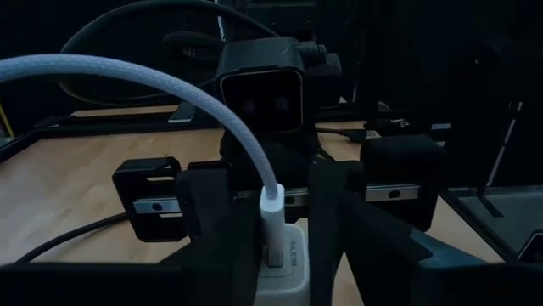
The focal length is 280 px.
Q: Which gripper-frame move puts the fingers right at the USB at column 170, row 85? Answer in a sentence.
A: Relative to the gripper's fingertips, the USB at column 170, row 85 is positioned 3.5 centimetres left, 4.9 centimetres up and 2.9 centimetres back.
